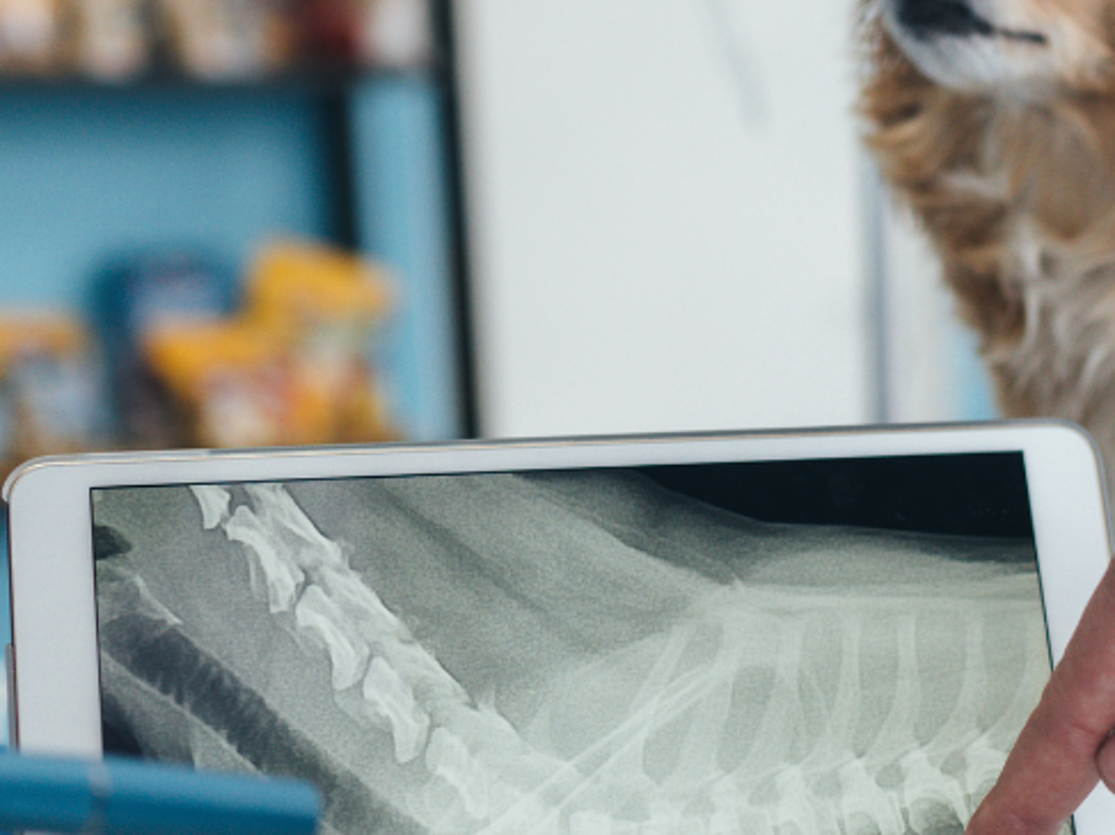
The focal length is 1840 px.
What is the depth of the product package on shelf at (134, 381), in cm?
217.4
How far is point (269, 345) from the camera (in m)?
2.14
